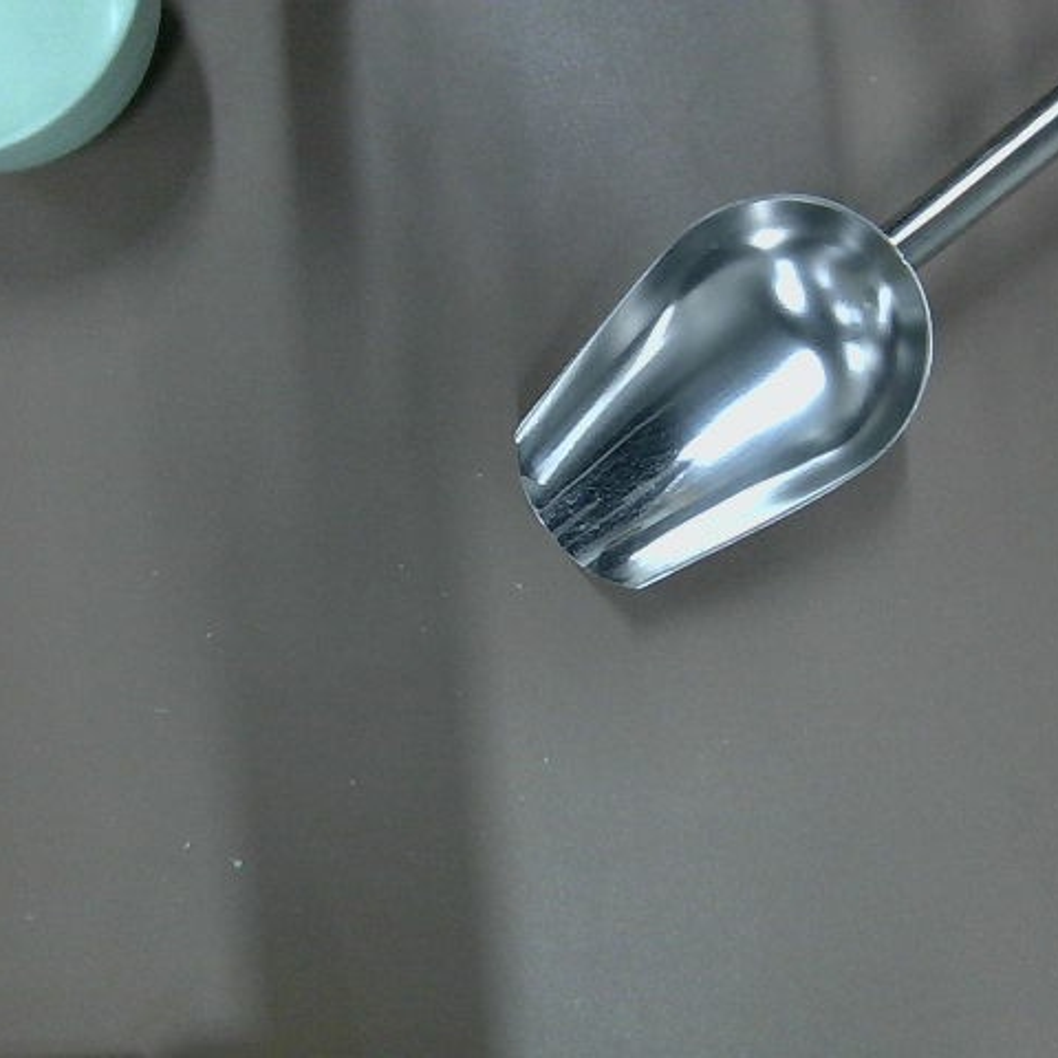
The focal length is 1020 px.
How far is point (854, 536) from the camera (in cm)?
36.9
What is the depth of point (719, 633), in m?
0.369
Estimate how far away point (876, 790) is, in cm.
36.6
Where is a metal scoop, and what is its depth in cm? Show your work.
Position in the image: (750, 375)
Edges: (752, 200), (927, 375)
Size in the image = √((927 − 752)² + (375 − 200)²) = 247 px
Real size ≈ 8.1 cm
Depth = focal length × real size ÷ size in the image = 1020 × 8.1 ÷ 247 = 33.4 cm
